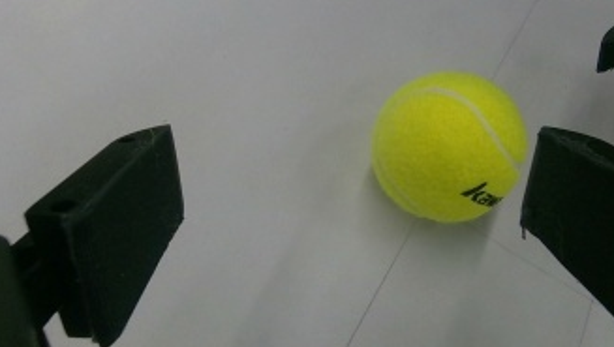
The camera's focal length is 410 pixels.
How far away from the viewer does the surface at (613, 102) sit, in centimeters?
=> approximately 24.6 centimeters
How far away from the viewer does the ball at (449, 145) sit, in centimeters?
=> approximately 15.1 centimeters
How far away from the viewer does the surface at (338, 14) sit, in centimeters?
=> approximately 26.0 centimeters
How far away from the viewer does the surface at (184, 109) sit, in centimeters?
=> approximately 21.8 centimeters
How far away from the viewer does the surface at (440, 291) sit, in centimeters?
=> approximately 18.5 centimeters
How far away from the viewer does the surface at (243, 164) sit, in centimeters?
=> approximately 20.6 centimeters
